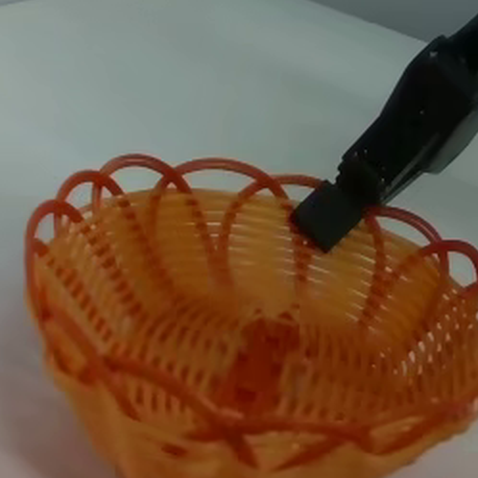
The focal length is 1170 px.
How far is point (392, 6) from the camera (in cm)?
86.9
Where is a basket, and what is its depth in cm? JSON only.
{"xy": [141, 425], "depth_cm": 27.4}
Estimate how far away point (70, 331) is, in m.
0.298
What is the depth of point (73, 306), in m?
0.330
